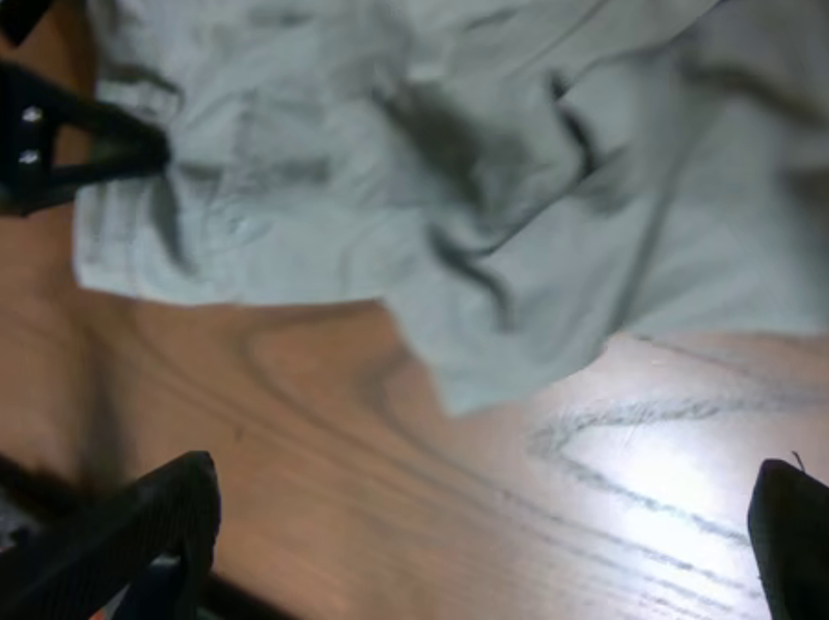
[request] How far forward of the tool tip is the cloth @ column 520, row 144, along the tool axis? Measure in centimetres.
[reply] 17.2
[request] What two moves in the plane perpendicular to the gripper's axis would put the TCP in line with the cloth @ column 520, row 144? Measure in centimetres. Count left and up as positive.
[reply] -1.3, 2.3
